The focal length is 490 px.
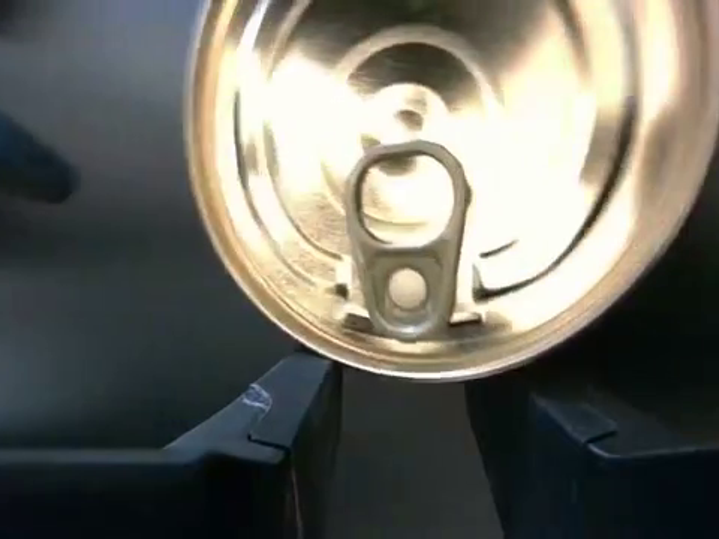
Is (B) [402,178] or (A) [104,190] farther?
(A) [104,190]

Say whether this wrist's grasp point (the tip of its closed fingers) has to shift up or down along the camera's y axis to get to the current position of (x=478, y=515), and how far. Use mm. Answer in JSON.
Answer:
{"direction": "down", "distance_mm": 47}

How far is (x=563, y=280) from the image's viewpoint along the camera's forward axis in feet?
0.25

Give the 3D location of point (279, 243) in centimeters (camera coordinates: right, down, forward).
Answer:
(-1.5, -0.5, 9.1)

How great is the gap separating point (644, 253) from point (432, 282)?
3.2cm

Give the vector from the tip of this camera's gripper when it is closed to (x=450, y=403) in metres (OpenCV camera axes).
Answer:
(0.012, 0.017, 0.020)

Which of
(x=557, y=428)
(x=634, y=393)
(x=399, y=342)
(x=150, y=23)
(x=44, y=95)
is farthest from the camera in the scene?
(x=44, y=95)

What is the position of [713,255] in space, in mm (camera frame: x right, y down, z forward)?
(72, -3, 96)

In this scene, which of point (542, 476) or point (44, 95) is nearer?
point (542, 476)

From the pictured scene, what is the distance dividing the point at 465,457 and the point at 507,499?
0.05 metres

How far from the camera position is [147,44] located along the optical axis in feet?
0.55

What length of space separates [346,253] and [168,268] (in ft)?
0.36

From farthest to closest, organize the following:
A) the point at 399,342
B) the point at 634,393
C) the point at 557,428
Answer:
the point at 634,393
the point at 399,342
the point at 557,428

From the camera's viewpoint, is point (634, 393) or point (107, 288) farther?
point (107, 288)

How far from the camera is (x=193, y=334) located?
174 millimetres

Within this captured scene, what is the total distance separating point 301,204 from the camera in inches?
3.65

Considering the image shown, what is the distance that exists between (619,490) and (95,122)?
20.4 centimetres

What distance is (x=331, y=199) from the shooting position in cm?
9.3

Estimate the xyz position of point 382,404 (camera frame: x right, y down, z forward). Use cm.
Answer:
(0.7, 3.9, 13.9)

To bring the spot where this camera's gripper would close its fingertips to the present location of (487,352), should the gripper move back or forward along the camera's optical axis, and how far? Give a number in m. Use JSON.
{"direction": "back", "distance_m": 0.031}

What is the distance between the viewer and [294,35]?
0.09 meters

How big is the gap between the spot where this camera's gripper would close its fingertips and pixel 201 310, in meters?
0.09

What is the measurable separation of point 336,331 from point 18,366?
226mm

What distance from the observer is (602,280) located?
0.07 meters

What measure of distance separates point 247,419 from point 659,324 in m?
0.09

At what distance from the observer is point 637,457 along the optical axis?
0.169 ft

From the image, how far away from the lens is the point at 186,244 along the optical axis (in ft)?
0.56
